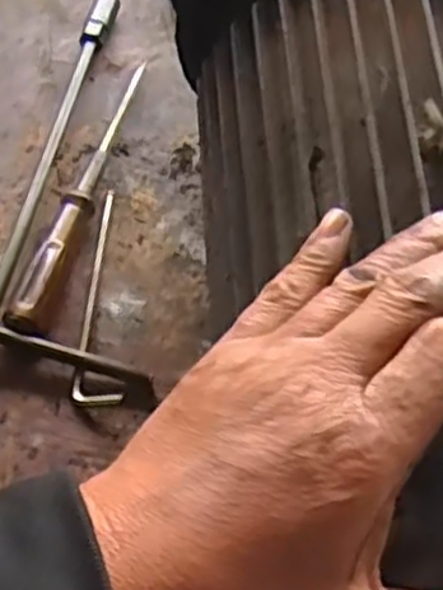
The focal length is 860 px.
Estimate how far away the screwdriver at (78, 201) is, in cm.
53.9
